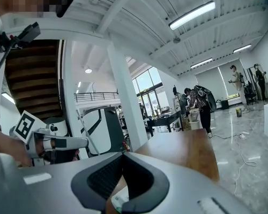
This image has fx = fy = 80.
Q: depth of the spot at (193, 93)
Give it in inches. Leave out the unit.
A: 76.2
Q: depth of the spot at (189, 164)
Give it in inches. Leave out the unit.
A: 13.2
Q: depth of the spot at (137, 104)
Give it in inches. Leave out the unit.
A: 55.1
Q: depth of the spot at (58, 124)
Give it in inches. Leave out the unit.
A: 44.4
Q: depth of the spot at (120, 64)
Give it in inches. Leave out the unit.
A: 54.7
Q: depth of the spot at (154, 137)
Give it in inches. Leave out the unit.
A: 36.2
